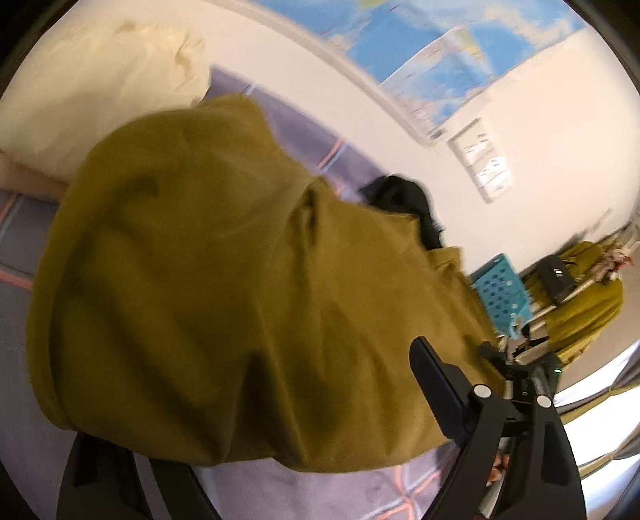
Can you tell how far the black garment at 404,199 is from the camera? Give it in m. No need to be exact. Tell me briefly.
Depth: 0.36 m.
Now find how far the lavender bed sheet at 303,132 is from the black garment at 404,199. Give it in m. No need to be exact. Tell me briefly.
Approximately 0.18 m.
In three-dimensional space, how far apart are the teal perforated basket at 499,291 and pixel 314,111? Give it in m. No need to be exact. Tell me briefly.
Estimated: 0.79 m.
